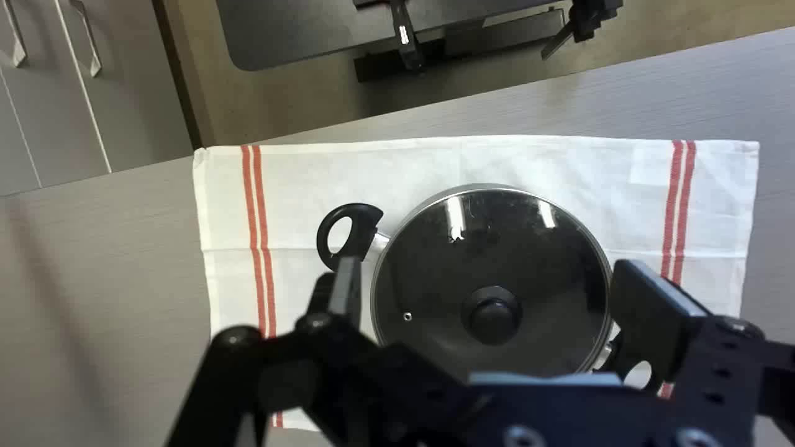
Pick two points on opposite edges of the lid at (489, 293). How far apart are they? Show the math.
True size ≈ 20.5 cm
Edge pixels: (488, 184), (491, 371)
Size in the image = √((491 − 488)² + (371 − 184)²) = 187 px
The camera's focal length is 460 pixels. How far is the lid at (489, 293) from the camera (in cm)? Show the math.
Distance = focal length × true size ÷ size in the image = 460 × 20.5 ÷ 187 = 50.4 cm
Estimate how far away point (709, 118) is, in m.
0.51
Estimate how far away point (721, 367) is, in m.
0.09
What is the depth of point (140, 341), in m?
0.69
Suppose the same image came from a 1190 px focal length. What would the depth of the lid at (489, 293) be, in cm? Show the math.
Distance = focal length × true size ÷ size in the image = 1190 × 20.5 ÷ 187 = 130.5 cm
